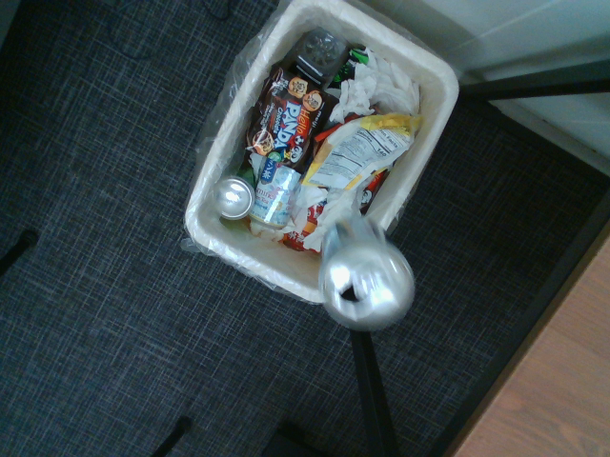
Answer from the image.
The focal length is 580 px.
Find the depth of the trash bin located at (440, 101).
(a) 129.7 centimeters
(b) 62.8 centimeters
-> (b) 62.8 centimeters
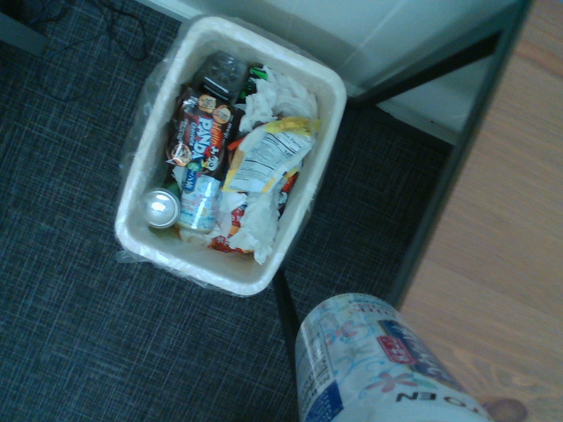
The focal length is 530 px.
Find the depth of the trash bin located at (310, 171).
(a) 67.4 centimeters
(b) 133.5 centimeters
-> (a) 67.4 centimeters
